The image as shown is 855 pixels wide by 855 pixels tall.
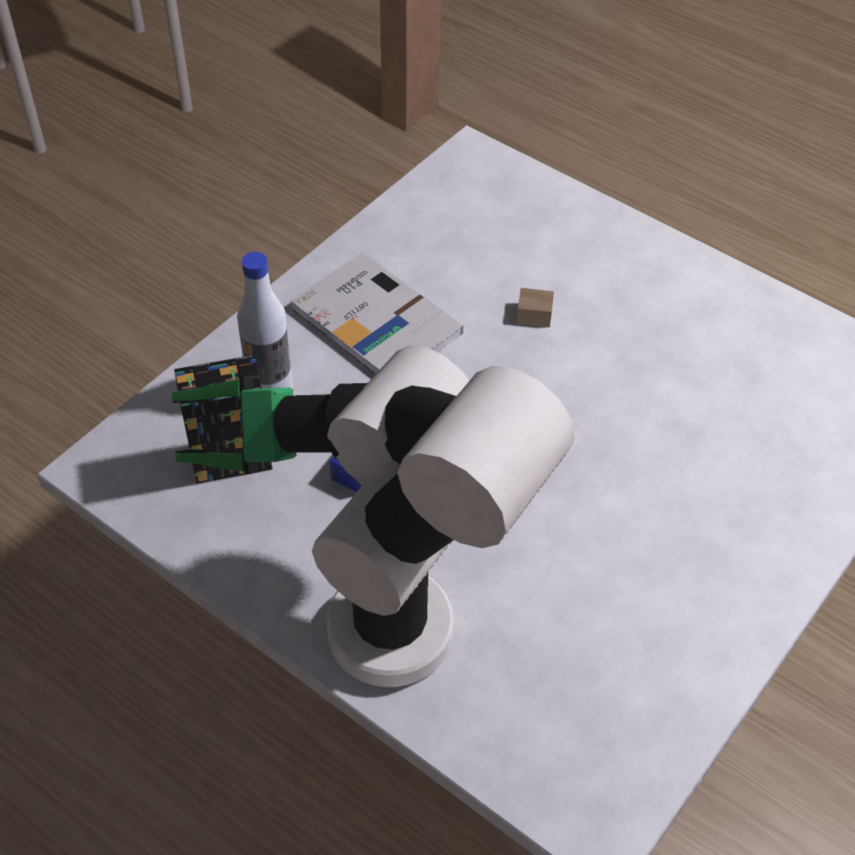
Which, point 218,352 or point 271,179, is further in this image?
point 271,179

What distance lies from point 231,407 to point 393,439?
34.3cm

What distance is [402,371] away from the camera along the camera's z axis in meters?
1.320

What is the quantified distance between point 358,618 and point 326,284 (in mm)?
577

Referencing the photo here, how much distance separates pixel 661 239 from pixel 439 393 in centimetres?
78.9

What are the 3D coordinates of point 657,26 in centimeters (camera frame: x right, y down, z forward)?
(62.9, -109.8, 356.5)

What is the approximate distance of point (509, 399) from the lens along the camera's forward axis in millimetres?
1113

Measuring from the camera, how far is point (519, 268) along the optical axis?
6.147 feet

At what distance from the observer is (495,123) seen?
3289 mm

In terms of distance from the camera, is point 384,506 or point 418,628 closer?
point 384,506

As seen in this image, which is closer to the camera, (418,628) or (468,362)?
(418,628)

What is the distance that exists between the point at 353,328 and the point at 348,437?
1.582 ft

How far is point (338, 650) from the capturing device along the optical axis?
144.2 cm

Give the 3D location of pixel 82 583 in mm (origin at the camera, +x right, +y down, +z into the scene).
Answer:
(-641, 290, 2416)

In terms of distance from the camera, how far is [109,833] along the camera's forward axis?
2117mm

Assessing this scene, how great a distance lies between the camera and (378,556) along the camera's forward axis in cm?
127.0

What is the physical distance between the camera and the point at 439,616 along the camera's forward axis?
1.468 meters
